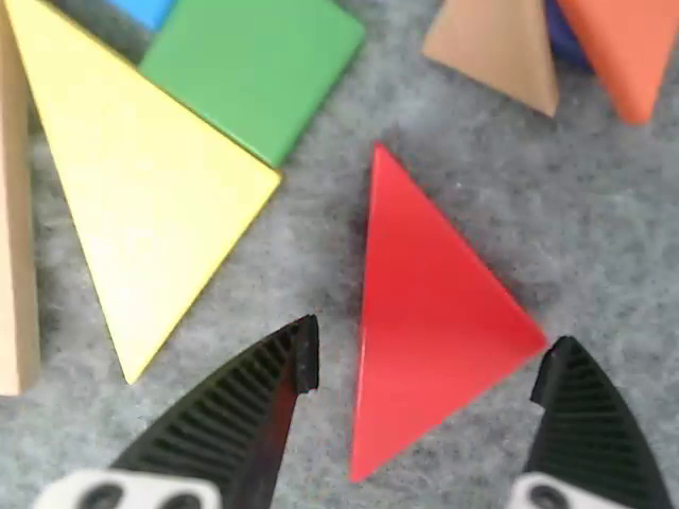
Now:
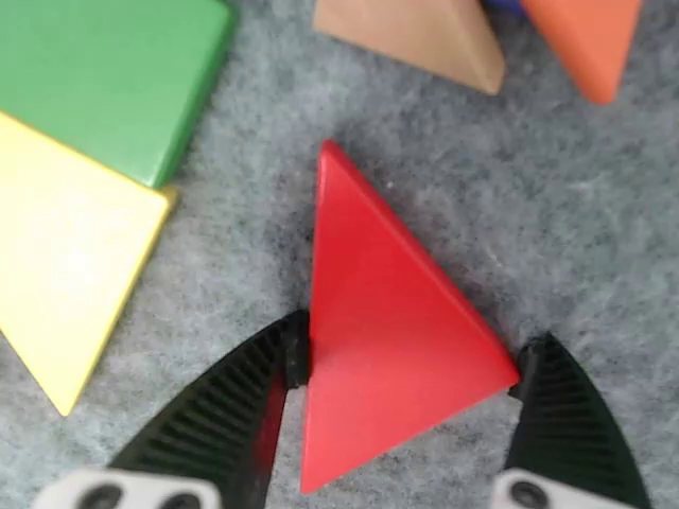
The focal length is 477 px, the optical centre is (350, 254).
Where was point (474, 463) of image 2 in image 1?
[501, 459]
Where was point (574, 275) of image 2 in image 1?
[606, 277]
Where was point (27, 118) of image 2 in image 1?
[177, 96]
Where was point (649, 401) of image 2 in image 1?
[657, 401]
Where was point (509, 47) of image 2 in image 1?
[562, 84]
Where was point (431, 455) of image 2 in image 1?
[463, 447]
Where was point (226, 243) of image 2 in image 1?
[312, 225]
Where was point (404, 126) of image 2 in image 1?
[475, 139]
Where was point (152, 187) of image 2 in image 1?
[271, 164]
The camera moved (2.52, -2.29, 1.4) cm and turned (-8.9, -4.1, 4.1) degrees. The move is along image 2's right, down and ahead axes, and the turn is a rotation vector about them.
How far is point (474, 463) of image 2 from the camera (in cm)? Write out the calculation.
In image 1: (501, 459)
Lens distortion: small
Without the rotation = (501, 459) rotated by (8.9, 4.1, -4.1) degrees = (542, 368)
Parallax in y = 368 - 463 = -95 px
Pixels from centre = 368 - 254 = 114 px
Depth = (focal length × move down - pixels from centre × move ahead) / parallax = (477 × (-2.29) - 114 × 1.4) / (-95) = (-1092.33 - 159.6) / (-95) = -1251.93 / (-95) = 13.2 cm
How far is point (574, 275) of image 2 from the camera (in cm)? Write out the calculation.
In image 1: (606, 277)
Lens distortion: small
Without the rotation = (606, 277) rotated by (8.9, 4.1, -4.1) degrees = (652, 181)
Parallax in y = 181 - 275 = -94 px
Pixels from centre = 181 - 254 = -73 px
Depth = (focal length × move down - pixels from centre × move ahead) / parallax = (477 × (-2.29) - (-73) × 1.4) / (-94) = (-1092.33 - (-102.2)) / (-94) = -990.13 / (-94) = 10.5 cm
